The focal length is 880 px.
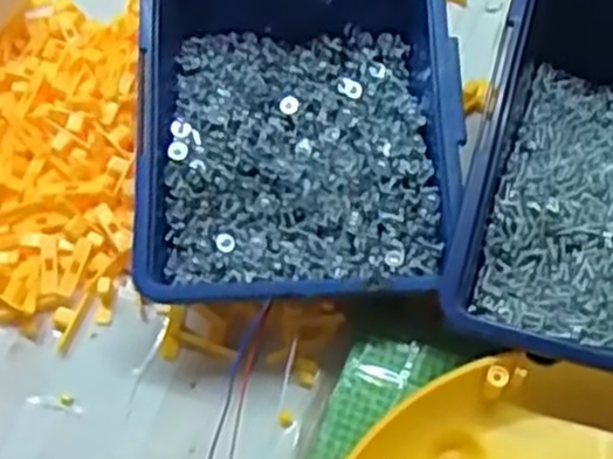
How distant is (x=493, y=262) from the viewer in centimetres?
31.6

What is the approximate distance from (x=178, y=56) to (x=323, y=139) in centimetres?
7.2

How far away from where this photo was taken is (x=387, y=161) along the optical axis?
1.120 ft

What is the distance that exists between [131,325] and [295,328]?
6.7 centimetres

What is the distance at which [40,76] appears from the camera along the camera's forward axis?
393mm

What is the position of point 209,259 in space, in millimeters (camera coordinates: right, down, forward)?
(-36, 11, 328)

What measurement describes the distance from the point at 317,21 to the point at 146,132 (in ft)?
0.306

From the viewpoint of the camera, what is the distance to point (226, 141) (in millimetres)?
348

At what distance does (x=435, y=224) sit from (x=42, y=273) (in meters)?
0.159

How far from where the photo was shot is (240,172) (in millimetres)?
343

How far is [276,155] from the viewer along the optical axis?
0.349 metres

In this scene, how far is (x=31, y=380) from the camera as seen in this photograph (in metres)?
0.346

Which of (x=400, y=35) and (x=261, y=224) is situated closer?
(x=261, y=224)

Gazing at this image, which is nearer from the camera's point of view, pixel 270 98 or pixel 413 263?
pixel 413 263

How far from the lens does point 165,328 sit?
354 millimetres

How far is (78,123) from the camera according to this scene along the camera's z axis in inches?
15.01

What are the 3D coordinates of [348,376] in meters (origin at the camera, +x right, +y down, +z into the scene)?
(0.015, 0.054, 0.324)

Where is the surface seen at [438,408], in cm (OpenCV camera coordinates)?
(4.4, 6.0, 29.7)

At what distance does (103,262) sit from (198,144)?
0.213 ft
